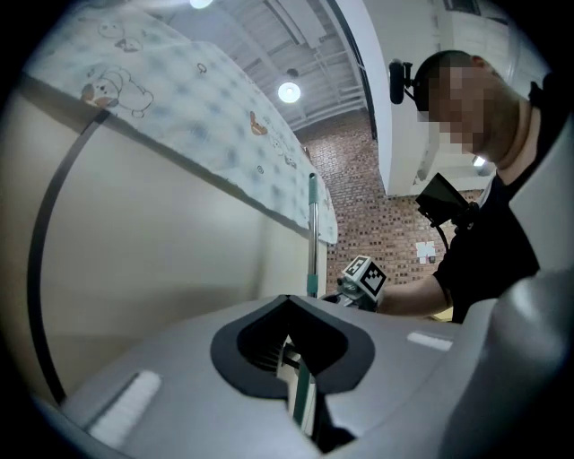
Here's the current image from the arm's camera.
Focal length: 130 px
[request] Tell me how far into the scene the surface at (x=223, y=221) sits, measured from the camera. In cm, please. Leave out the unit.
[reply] 22.8
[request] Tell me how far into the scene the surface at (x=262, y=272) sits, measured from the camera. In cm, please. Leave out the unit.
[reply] 29.6
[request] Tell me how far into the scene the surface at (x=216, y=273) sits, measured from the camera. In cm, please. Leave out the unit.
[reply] 20.6
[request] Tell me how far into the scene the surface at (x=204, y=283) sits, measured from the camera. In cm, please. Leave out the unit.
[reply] 18.6
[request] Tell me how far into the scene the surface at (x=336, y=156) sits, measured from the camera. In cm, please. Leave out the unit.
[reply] 272.3
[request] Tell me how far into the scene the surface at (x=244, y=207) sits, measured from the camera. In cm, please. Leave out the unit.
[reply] 26.9
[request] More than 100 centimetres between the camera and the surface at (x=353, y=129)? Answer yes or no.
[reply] yes
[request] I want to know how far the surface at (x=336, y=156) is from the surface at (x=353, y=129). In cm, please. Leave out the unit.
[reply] 96.2
